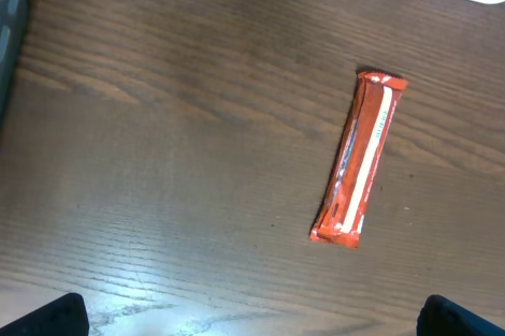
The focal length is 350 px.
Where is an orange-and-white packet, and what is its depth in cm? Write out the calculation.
Pixel: (337, 227)
Edges: (333, 243), (384, 73)
Apparent span = √((384 - 333)² + (243 - 73)²) = 177 px
Physical span ≈ 17.9 cm
Depth = focal length · physical span / apparent span = 350 · 17.9 / 177 = 35.4 cm
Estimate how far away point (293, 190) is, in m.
0.355
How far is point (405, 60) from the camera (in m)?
0.371
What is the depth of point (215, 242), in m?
0.342
